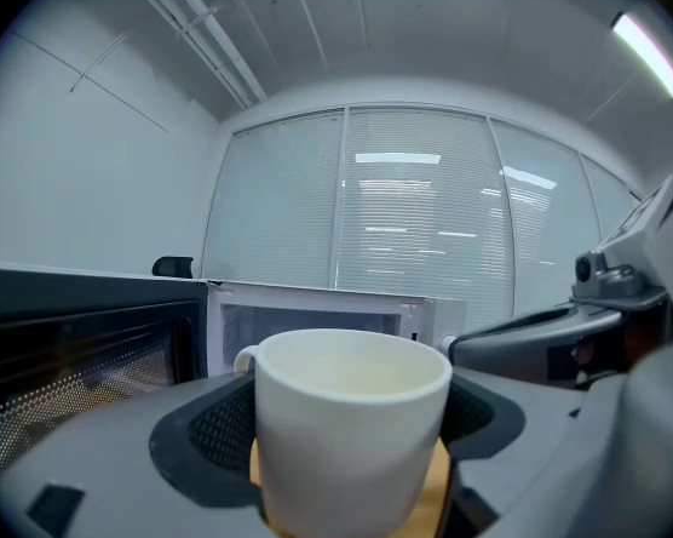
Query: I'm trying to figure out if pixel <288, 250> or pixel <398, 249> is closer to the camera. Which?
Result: pixel <398, 249>
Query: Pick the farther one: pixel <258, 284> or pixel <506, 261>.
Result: pixel <506, 261>
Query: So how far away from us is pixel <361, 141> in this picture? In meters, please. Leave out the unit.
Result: 1.184
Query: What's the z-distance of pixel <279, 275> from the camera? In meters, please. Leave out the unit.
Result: 1.204
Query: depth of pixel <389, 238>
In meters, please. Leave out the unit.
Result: 1.066
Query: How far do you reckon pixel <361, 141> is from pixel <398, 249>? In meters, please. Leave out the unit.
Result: 0.853
